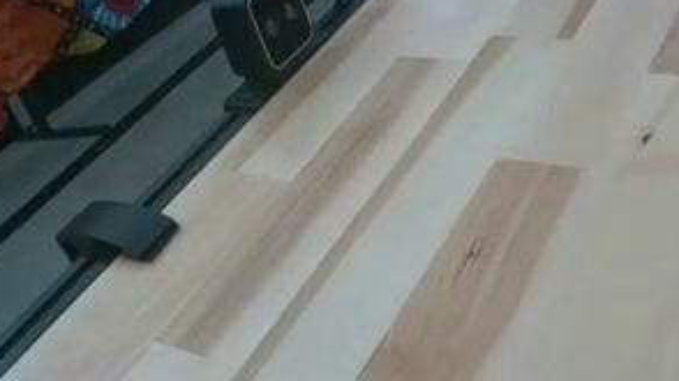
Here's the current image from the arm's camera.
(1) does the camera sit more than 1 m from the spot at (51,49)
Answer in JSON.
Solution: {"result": true}
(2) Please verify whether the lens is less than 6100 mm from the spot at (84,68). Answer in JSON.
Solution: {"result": true}
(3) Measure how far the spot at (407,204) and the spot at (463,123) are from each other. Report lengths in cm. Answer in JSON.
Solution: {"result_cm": 5.9}
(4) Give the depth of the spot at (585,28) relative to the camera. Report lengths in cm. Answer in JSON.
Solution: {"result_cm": 39.6}
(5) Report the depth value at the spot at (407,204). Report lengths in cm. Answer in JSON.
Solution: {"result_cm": 32.0}
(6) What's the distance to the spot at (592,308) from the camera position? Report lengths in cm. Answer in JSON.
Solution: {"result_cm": 25.1}
